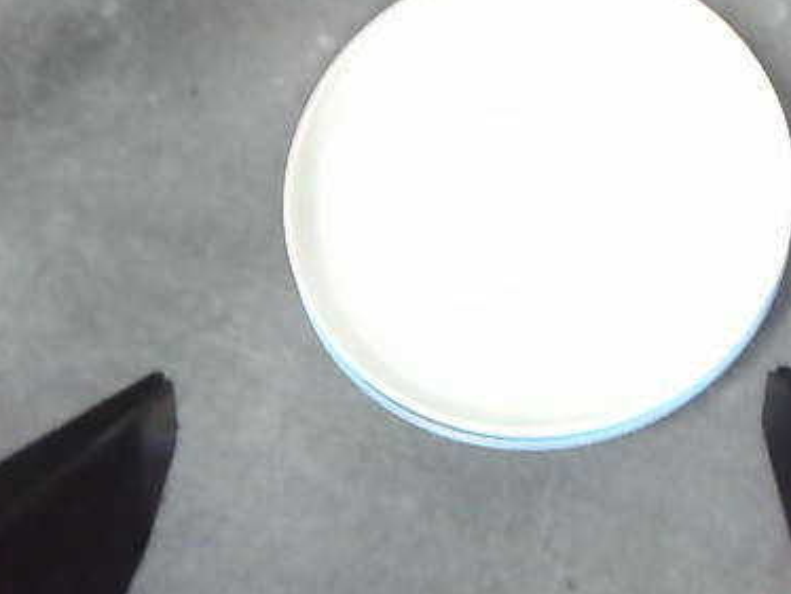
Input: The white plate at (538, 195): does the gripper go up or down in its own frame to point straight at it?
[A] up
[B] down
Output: B
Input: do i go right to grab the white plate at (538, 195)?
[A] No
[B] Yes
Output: B
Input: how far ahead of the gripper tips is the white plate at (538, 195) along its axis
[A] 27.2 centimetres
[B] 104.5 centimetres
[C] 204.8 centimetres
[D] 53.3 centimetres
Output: A
